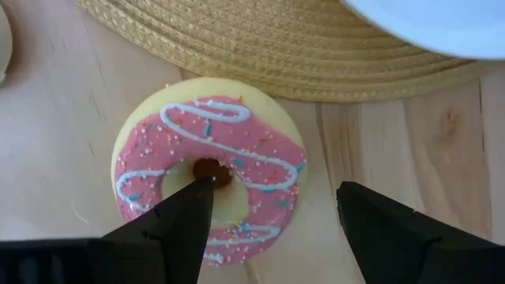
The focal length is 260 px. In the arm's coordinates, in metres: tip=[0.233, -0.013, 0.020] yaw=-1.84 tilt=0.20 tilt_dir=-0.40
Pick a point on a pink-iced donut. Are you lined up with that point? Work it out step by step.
Pink-iced donut: pixel (209, 118)
Where the gripper would land: (278, 189)
Offset right in the image ≈ -0.026 m
Offset up in the image ≈ 0.031 m
Image right, in the arm's axes = (cos(yaw), sin(yaw)) = (cos(-1.84), sin(-1.84)) = (-0.266, -0.964)
Image up, in the arm's axes = (-sin(yaw), cos(yaw)) = (0.964, -0.266)
Move = offset right × image right + offset up × image up = -0.026 × (-0.266, -0.964) + 0.031 × (0.964, -0.266) = (0.037, 0.017) m
New position = tip + move = (0.233, -0.013) + (0.037, 0.017) = (0.270, 0.004) m
Distance to move = √(0.037² + 0.017²) = 0.041 m
Lined up (within 0.02 m)? 0.041 ≥ 0.02, so no
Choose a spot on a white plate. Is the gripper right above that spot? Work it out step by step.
White plate: pixel (453, 27)
Where the gripper would land: (278, 189)
Offset right in the image ≈ 0.066 m
Offset up in the image ≈ 0.065 m
Image right, in the arm's axes = (cos(yaw), sin(yaw)) = (cos(-1.84), sin(-1.84)) = (-0.266, -0.964)
Image up, in the arm's axes = (-sin(yaw), cos(yaw)) = (0.964, -0.266)
Move = offset right × image right + offset up × image up = 0.066 × (-0.266, -0.964) + 0.065 × (0.964, -0.266) = (0.045, -0.081) m
New position = tip + move = (0.233, -0.013) + (0.045, -0.081) = (0.278, -0.094) m
Distance to move = √(0.045² + (-0.081)²) = 0.093 m
Lined up (within 0.02 m)? 0.093 ≥ 0.02, so no
